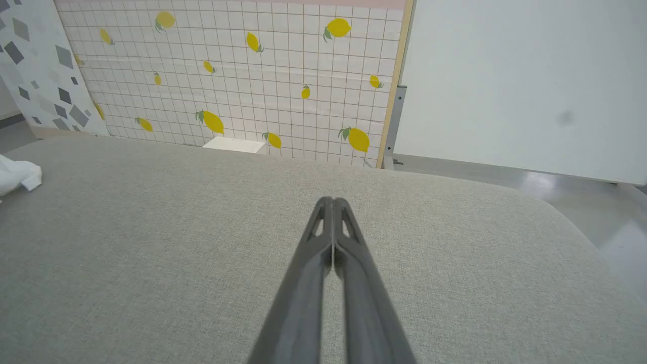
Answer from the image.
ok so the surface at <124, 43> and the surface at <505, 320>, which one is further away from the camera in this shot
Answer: the surface at <124, 43>
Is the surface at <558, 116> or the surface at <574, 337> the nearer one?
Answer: the surface at <574, 337>
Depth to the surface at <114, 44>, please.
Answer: 91 cm
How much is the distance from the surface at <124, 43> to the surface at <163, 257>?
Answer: 105 cm
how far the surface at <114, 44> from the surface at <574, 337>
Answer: 140 cm
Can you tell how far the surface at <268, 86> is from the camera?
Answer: 89 cm
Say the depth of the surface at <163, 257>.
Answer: 26 cm
